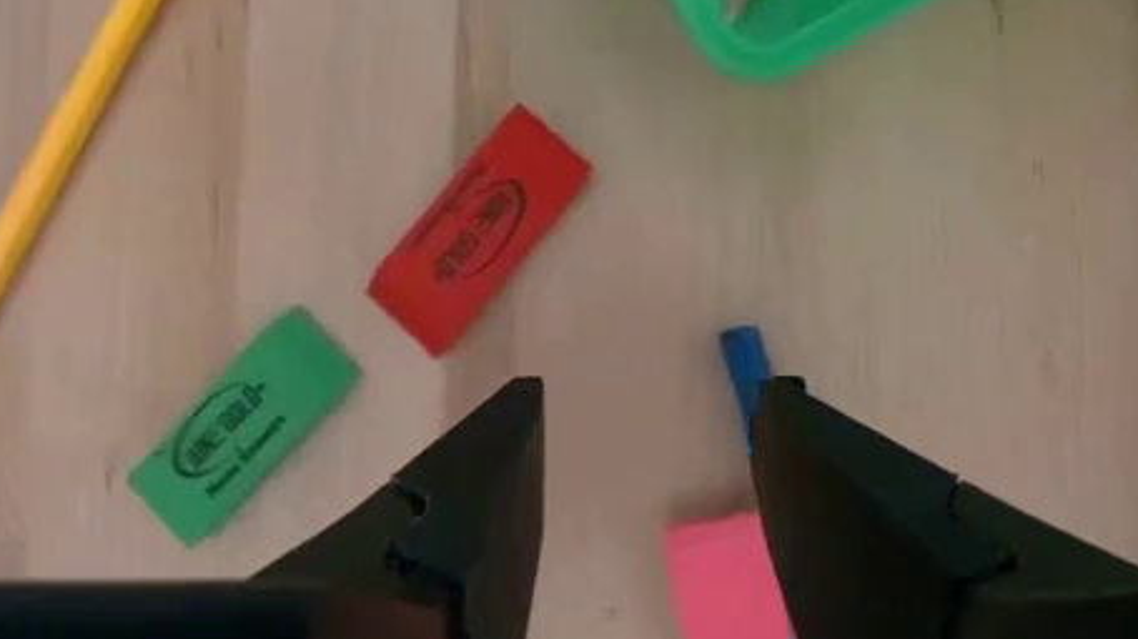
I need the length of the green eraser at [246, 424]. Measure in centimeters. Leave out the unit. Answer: 5.1
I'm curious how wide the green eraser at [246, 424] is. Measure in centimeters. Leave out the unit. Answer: 2.0
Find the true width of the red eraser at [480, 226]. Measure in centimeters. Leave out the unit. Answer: 2.1
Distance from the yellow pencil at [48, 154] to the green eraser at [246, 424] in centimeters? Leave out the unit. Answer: 7.2
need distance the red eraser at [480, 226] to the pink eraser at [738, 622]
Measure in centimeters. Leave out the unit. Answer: 9.0
